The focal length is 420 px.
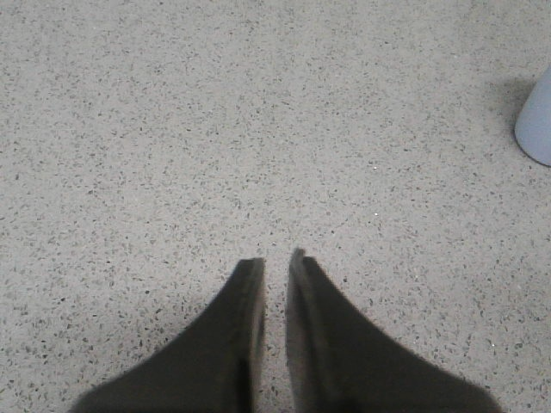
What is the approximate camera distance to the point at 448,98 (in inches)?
14.01

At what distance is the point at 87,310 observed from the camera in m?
0.241

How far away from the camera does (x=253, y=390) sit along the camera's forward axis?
3.34 inches

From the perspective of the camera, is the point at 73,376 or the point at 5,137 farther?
the point at 5,137

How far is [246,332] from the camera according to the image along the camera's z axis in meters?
0.080

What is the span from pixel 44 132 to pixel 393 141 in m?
0.254

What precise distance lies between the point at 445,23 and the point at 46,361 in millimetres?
418

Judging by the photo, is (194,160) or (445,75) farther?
(445,75)

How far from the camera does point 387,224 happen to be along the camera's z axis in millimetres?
289

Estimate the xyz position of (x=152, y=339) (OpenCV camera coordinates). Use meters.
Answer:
(-0.069, 0.085, 0.236)

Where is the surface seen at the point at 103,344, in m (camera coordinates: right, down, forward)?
(-0.094, 0.086, 0.232)

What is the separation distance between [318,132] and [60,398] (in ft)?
0.763

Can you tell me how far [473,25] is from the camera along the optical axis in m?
0.409

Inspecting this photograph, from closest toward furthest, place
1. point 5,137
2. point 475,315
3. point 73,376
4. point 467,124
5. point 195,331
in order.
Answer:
1. point 195,331
2. point 73,376
3. point 475,315
4. point 5,137
5. point 467,124

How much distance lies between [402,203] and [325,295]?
0.716 feet

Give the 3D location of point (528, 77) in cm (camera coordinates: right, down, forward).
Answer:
(22.5, -9.8, 37.9)

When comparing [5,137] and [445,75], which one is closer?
[5,137]

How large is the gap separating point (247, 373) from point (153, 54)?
12.57 inches

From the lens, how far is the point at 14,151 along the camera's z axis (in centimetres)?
28.7

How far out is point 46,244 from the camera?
0.843ft

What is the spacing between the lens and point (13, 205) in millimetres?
268

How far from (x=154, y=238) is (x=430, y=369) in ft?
0.732

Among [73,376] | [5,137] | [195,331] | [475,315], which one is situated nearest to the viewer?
[195,331]
